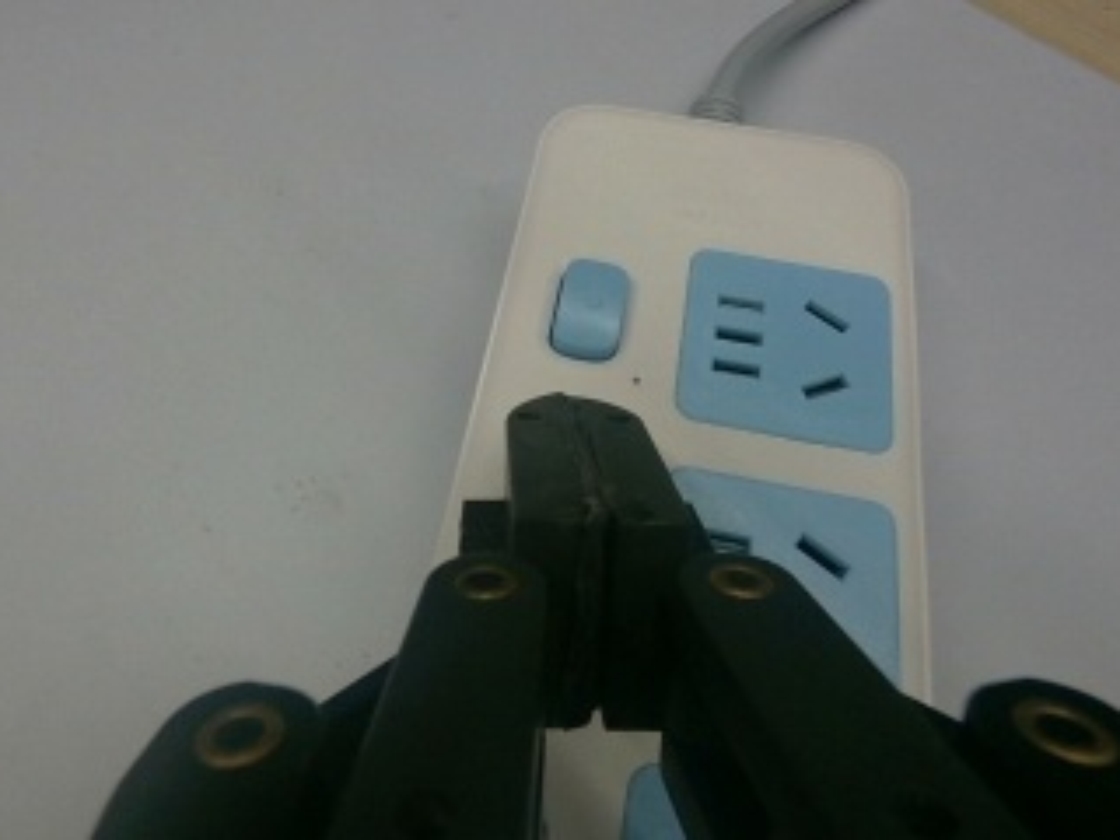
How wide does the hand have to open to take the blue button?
About 1.1 cm
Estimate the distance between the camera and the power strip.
About 12.6 cm
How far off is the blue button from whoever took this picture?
About 12.7 cm
